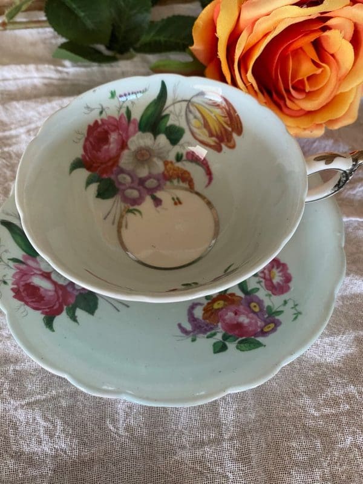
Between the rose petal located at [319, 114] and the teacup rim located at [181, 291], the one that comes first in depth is the teacup rim.
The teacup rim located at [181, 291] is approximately 9 centimeters in width.
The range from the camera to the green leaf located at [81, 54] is 32 centimeters.
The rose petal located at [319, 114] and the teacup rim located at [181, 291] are 11 centimeters apart.
